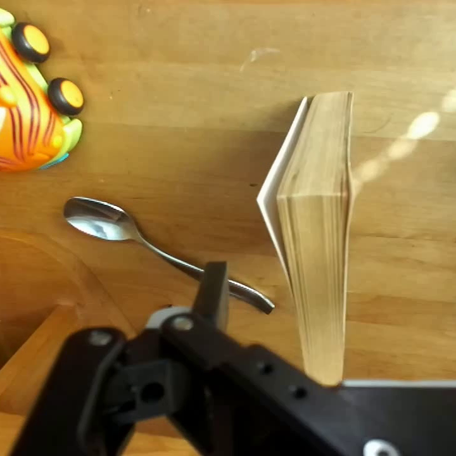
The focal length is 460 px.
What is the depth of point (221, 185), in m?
0.390
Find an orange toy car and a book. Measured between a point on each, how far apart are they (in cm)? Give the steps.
Orange toy car: at (10, 124), depth ≈ 33.3 cm
Book: at (306, 195), depth ≈ 18.5 cm
Gap across the image ≈ 20.8 cm
Depth gap = 33.3 - 18.5 = 14.8 cm
Total distance = √(gap across the image² + depth gap²) = √(20.8² + 14.8²) = 25.5 cm
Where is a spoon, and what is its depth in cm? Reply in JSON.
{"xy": [100, 219], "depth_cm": 40.9}
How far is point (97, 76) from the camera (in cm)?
36.4
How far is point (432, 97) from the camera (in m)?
0.326
